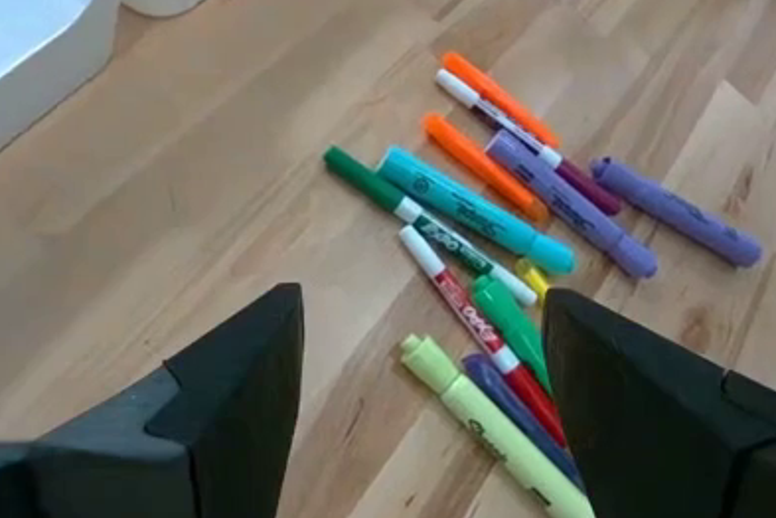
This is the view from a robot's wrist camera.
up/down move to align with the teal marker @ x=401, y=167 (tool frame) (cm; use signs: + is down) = +4.0
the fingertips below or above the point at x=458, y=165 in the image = below
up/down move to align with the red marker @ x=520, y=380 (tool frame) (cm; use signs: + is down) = +13.5
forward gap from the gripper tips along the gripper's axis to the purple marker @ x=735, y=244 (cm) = 26.9
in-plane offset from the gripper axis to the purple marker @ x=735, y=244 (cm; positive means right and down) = (+21.2, +10.0)
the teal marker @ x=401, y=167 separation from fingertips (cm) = 23.6
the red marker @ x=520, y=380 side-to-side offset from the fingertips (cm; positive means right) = +6.1
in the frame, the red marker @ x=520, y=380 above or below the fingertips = below
